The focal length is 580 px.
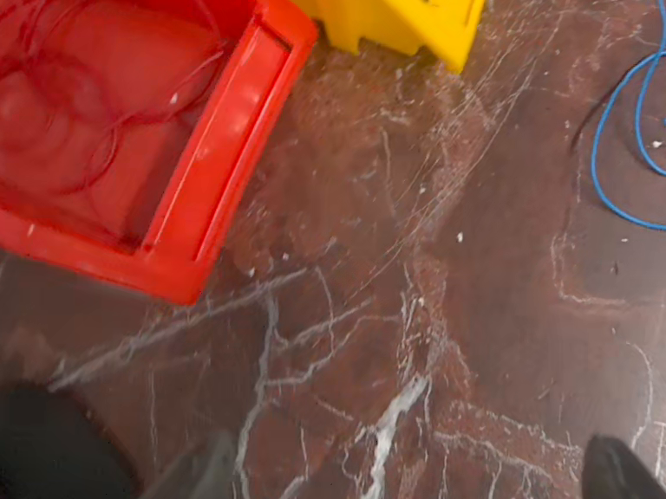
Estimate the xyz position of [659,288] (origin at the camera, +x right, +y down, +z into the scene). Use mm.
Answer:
(139, 15, 239)

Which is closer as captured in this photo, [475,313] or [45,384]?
[475,313]

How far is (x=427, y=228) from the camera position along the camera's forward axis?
256 millimetres

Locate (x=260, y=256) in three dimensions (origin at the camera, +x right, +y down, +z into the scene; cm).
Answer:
(-3.0, 0.1, 26.6)

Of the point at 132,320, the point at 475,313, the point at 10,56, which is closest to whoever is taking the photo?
the point at 475,313

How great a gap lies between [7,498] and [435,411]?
173 millimetres

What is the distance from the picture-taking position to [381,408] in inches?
9.92

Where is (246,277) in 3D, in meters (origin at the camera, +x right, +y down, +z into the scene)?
(-0.036, 0.009, 0.266)

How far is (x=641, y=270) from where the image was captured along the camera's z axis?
241 mm

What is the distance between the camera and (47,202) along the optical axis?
0.280 meters

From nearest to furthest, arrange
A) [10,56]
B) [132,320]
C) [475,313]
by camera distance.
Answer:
[475,313] < [132,320] < [10,56]

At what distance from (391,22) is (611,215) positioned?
12.4 cm

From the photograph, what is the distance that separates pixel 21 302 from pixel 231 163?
0.115 m

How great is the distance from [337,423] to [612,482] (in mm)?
176

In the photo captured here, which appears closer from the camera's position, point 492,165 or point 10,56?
point 492,165

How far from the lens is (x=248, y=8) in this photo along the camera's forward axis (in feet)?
0.761

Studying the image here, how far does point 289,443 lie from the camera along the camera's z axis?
256 mm

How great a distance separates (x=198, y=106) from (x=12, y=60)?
0.314ft

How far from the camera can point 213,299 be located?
10.52 inches

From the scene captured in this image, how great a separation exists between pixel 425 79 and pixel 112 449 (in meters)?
0.196

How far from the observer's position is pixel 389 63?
267 millimetres

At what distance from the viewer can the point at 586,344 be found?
24.2 cm
